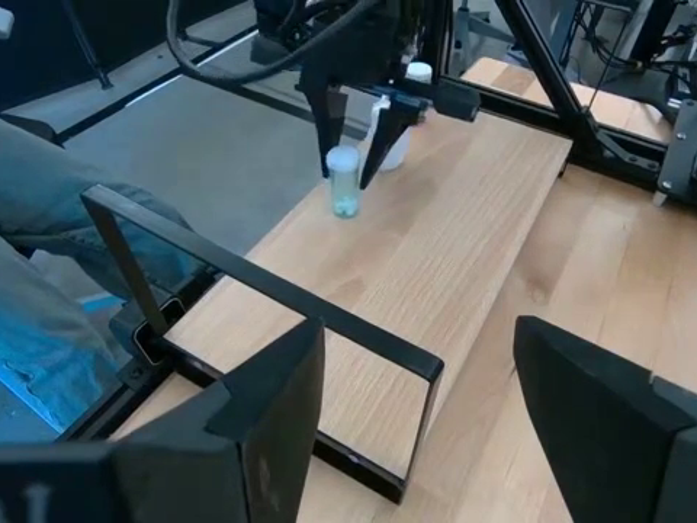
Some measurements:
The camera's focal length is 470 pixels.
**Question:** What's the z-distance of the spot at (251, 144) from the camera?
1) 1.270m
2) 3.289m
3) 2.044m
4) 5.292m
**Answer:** 3)

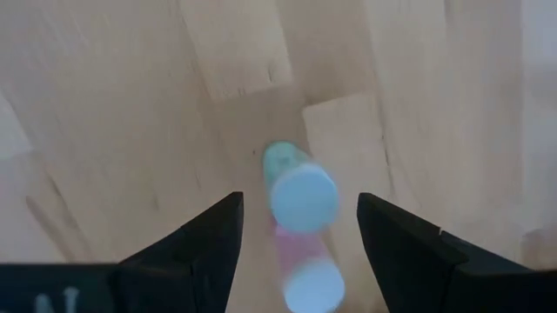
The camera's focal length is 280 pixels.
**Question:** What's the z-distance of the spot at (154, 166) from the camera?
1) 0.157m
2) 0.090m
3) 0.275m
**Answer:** 1)

